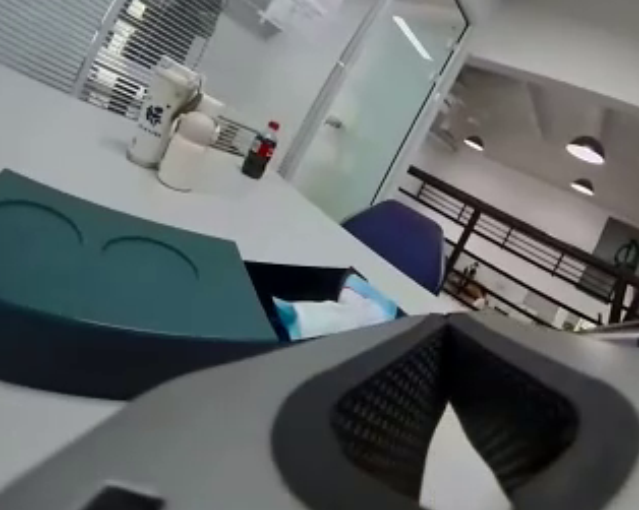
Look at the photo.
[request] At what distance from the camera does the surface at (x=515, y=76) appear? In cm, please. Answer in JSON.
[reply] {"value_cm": 191.4}
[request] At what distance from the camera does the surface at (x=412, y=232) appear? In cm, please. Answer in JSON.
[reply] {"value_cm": 114.9}
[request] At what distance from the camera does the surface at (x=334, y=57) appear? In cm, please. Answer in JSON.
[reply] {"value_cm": 147.2}
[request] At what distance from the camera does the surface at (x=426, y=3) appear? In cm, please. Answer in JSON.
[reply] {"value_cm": 159.2}
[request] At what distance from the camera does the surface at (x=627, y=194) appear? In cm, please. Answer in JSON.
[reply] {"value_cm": 274.0}
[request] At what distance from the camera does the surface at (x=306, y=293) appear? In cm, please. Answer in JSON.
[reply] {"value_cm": 47.7}
